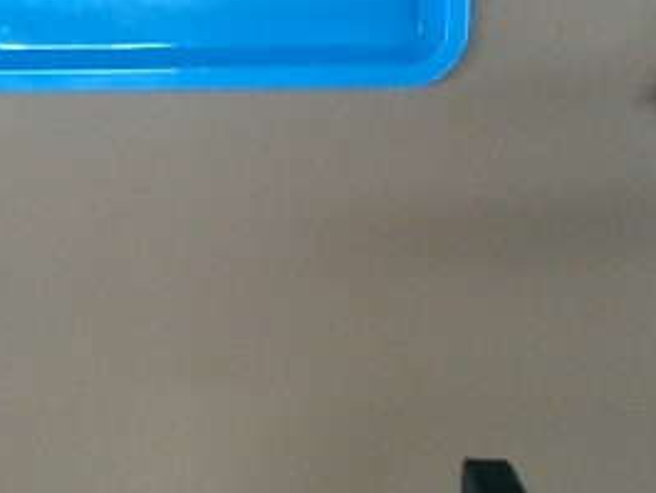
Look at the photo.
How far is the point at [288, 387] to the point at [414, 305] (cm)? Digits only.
10.5
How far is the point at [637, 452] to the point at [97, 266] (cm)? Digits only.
40.0
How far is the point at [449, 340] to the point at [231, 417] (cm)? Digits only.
16.1
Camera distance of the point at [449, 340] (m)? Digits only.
0.681
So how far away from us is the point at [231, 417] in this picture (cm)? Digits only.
68.7
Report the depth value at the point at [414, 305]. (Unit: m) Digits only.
0.673
